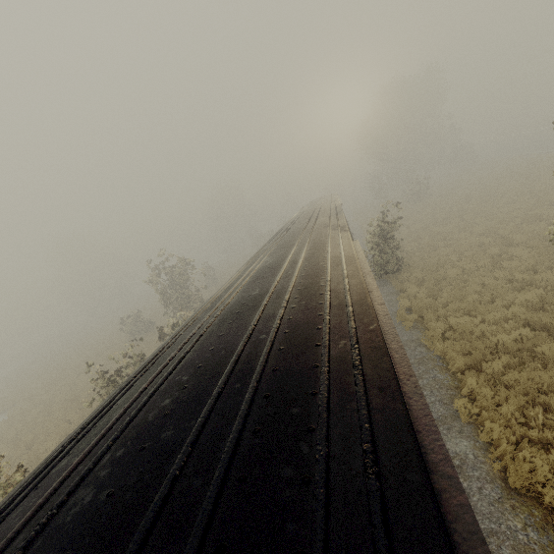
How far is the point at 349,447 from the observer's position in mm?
1666

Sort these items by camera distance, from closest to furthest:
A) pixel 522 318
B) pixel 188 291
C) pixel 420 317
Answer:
pixel 522 318 → pixel 420 317 → pixel 188 291

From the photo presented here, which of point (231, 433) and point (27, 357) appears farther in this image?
point (27, 357)

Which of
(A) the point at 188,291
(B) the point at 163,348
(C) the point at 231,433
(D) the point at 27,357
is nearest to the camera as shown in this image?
(C) the point at 231,433

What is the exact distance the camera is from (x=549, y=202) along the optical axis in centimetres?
1954

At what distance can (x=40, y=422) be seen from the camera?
788 inches

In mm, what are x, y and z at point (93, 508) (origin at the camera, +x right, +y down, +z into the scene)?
(-1045, 1320, 1747)

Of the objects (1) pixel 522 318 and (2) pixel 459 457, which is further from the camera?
(1) pixel 522 318

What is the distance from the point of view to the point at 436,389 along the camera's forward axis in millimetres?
8717

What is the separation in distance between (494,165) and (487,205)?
18.7 metres

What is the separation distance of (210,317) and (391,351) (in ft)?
10.0

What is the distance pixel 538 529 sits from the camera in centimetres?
520

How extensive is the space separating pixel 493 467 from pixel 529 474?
2.44 feet

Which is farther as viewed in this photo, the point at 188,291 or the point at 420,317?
the point at 188,291

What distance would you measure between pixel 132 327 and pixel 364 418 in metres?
34.6

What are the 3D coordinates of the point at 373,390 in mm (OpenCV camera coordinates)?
(632, 747, 2061)

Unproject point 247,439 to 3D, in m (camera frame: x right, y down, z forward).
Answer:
(-0.18, 0.99, 1.88)

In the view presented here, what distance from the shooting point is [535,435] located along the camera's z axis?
6817 mm

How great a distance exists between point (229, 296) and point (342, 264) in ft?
6.92

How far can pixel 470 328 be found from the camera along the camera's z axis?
1050 cm

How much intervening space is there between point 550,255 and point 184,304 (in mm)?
21646

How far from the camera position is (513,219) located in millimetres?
19239
